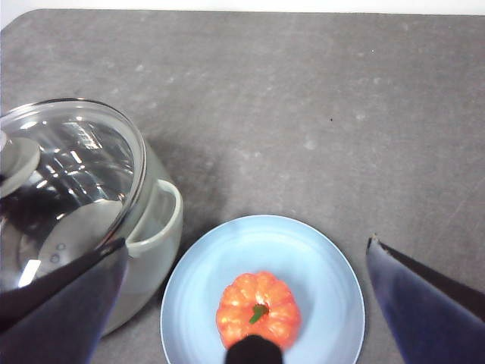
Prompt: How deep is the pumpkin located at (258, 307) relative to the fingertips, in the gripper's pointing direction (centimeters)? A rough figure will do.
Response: 12 centimeters

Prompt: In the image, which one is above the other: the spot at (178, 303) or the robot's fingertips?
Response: the robot's fingertips

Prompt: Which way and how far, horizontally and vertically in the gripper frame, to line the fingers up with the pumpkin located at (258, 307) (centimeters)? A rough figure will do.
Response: right: 1 centimeter, down: 14 centimeters

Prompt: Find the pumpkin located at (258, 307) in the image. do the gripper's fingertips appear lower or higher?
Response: higher

